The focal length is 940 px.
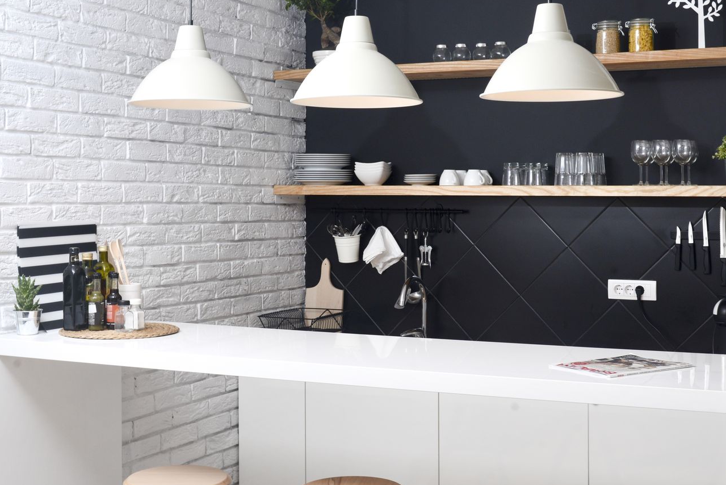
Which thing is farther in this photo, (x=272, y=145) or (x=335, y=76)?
(x=272, y=145)

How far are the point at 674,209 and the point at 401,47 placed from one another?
141 centimetres

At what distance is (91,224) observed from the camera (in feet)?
10.8

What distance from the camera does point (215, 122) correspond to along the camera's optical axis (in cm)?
391

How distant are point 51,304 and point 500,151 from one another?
1.97 m

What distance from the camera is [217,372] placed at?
248cm

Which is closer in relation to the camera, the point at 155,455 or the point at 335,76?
the point at 335,76

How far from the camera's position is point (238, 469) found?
13.3ft

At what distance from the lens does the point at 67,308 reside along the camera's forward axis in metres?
2.97

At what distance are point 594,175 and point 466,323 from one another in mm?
901

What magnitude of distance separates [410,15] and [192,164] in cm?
121

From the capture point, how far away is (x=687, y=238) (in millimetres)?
3746

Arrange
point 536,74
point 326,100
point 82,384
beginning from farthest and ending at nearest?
point 82,384
point 326,100
point 536,74

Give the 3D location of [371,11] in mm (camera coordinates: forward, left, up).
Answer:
(4309, -41, 1049)

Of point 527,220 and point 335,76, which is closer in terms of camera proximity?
point 335,76

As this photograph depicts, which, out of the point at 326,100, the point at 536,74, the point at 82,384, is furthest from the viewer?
the point at 82,384

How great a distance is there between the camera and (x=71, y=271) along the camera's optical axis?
2959mm

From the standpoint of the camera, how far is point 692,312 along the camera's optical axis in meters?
3.75

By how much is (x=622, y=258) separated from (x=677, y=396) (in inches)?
77.0

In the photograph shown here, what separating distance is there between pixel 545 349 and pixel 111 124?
5.84 ft

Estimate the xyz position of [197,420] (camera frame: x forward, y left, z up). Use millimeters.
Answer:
(3791, 662, -716)

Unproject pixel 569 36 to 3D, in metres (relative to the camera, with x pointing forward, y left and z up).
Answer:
(2.23, -0.49, 0.49)

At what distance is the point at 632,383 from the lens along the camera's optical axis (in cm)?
202
